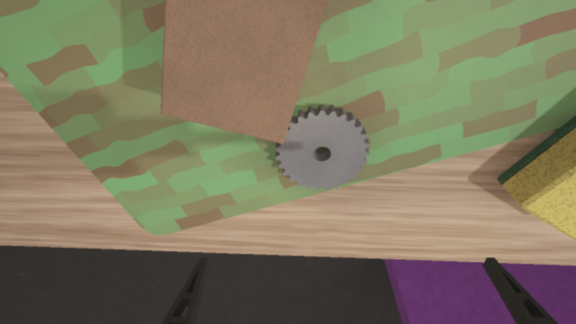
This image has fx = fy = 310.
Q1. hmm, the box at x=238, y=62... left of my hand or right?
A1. Left.

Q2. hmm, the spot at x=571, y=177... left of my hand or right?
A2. Right.

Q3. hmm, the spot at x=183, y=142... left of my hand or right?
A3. Left.

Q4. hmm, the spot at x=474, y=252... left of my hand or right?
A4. Right.

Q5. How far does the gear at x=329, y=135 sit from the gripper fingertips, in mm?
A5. 84 mm.

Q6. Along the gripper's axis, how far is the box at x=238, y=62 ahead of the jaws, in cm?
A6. 6.0 cm.

